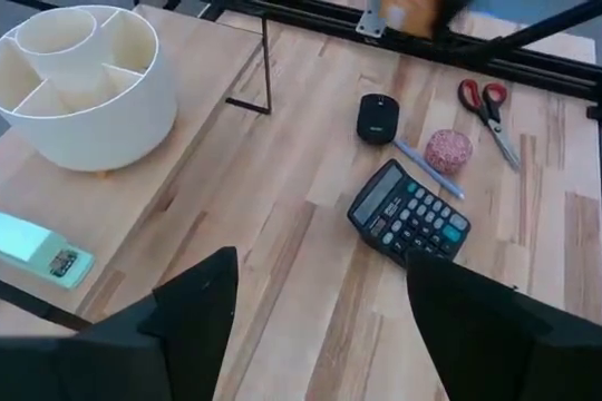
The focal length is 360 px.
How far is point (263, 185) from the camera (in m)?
0.542
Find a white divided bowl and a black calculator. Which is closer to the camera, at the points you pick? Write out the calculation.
White divided bowl: at (77, 82), depth ≈ 30.1 cm
Black calculator: at (404, 221), depth ≈ 47.0 cm
Comparison: 30.1 < 47.0
Answer: white divided bowl
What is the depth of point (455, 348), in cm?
8.1
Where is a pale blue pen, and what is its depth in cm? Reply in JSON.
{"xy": [406, 149], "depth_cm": 57.0}
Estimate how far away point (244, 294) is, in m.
0.452
